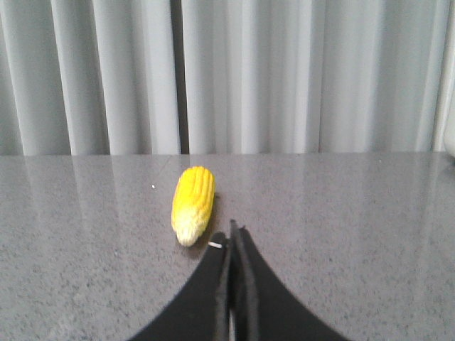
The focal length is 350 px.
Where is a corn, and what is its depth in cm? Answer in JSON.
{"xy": [195, 190], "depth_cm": 42.4}
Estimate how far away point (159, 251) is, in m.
0.374
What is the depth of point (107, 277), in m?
0.332
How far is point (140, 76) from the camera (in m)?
0.751
